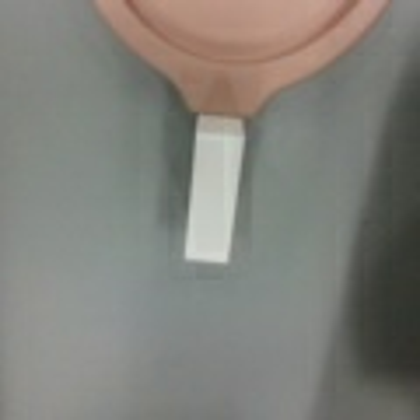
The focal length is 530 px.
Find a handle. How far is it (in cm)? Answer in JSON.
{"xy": [215, 187], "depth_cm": 21.6}
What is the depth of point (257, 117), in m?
0.247
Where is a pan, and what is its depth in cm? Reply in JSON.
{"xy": [246, 26], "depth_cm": 22.4}
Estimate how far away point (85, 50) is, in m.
0.235
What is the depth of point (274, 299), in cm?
28.8
